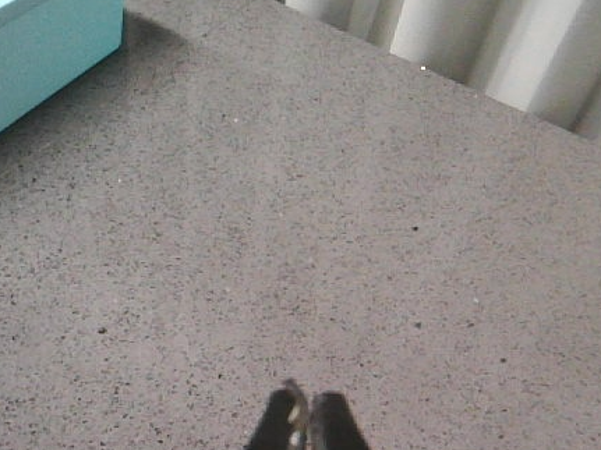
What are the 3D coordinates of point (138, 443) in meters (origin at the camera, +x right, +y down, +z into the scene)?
(-0.088, 0.119, 0.369)

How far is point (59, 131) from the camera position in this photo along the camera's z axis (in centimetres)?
52.8

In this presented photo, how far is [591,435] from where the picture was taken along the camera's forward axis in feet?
1.360

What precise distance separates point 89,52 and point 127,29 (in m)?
0.076

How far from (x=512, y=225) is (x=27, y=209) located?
0.357 metres

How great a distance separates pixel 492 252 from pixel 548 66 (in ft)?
0.657

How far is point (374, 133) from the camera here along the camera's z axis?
58.6 cm

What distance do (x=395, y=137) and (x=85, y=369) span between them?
323 mm

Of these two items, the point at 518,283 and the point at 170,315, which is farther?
the point at 518,283

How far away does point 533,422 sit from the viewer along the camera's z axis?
414 mm

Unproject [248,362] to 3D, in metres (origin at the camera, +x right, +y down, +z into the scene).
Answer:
(-0.031, 0.084, 0.413)

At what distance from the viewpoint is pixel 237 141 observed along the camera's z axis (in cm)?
55.3

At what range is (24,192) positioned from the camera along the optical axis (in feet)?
1.576

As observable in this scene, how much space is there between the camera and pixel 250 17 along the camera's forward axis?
681mm

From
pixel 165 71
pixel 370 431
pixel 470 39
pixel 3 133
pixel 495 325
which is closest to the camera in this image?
pixel 370 431

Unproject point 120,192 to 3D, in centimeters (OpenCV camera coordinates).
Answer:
(-12.9, -2.3, 49.5)

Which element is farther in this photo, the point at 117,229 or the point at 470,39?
the point at 470,39

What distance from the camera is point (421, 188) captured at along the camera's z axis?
548mm

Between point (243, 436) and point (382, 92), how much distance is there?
1.189ft

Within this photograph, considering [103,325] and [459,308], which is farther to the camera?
[459,308]

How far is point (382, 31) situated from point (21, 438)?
511mm

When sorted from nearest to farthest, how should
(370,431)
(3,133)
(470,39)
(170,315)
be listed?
(370,431) < (170,315) < (3,133) < (470,39)

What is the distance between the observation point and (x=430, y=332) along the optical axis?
0.450m
